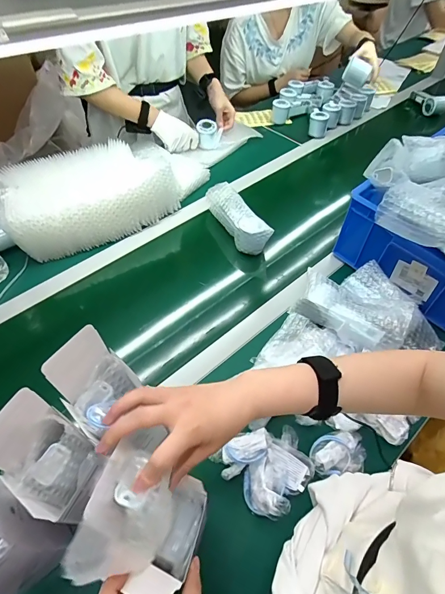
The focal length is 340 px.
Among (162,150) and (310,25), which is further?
(310,25)

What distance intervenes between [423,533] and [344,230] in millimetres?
591

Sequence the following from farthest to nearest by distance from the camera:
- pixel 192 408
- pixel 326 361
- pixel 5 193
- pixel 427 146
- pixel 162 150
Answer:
pixel 162 150 > pixel 5 193 > pixel 427 146 > pixel 326 361 > pixel 192 408

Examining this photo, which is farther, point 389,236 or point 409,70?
point 409,70

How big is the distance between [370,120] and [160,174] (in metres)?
0.818

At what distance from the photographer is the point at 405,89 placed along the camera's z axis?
4.119ft

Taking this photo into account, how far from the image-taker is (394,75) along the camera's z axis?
133.0 centimetres

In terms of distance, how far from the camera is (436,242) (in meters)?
0.543

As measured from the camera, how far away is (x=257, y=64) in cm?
123.5

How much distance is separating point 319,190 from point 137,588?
1.279m

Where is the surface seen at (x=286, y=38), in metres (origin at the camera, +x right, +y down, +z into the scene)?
(0.222, -0.898, 1.186)

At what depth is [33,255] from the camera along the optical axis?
733 millimetres

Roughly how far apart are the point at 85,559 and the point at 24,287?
1.972ft

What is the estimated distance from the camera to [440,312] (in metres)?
0.637

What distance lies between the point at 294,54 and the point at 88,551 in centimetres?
152.3

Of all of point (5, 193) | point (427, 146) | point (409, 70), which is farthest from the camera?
point (409, 70)

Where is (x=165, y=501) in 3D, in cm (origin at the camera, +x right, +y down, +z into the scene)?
(-5.6, 19.9, 33.3)

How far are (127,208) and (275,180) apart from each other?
632 millimetres

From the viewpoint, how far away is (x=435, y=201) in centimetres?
55.2

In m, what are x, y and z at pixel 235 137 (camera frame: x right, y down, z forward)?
(0.040, -0.482, 1.034)

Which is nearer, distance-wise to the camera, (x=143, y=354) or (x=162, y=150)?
(x=162, y=150)

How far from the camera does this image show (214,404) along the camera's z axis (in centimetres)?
32.3

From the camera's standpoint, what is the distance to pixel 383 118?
1.186 meters
